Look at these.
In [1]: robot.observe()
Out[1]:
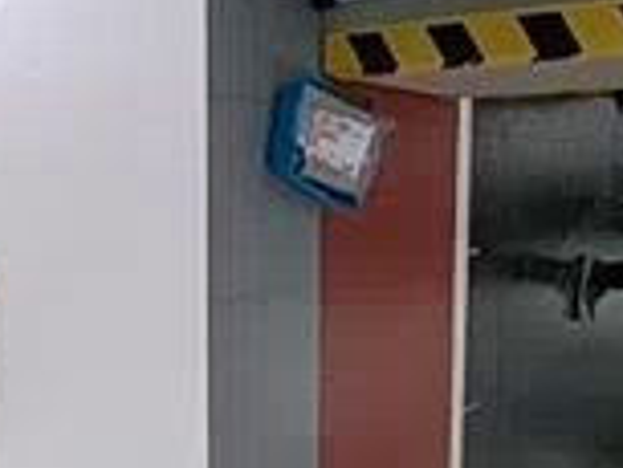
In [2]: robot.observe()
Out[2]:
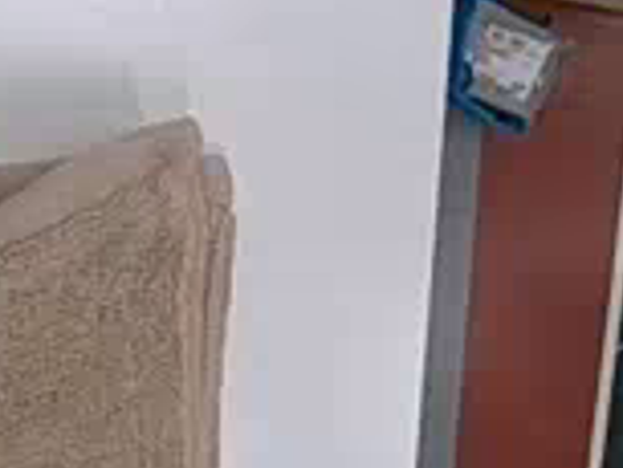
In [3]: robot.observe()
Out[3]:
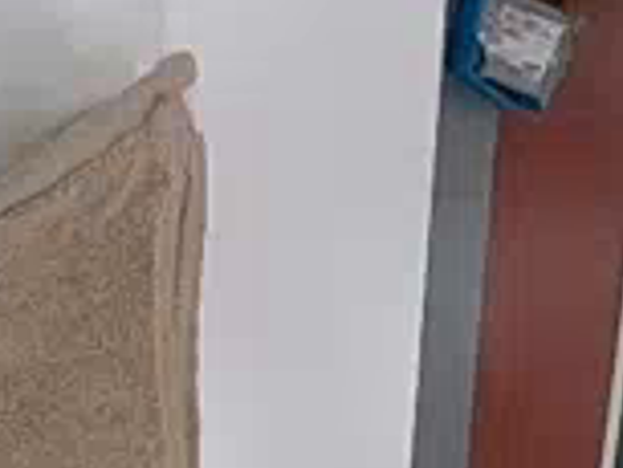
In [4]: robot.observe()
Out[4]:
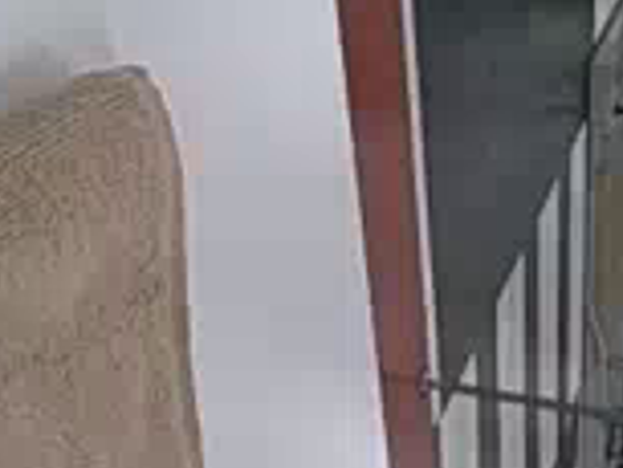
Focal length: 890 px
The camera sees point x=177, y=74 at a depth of 0.36 metres.
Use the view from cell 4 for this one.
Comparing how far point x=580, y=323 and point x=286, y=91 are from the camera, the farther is point x=580, y=323.
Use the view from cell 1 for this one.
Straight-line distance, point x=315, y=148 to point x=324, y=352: 0.53 metres.
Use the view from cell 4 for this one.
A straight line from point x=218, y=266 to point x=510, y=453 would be 5.20 metres long.
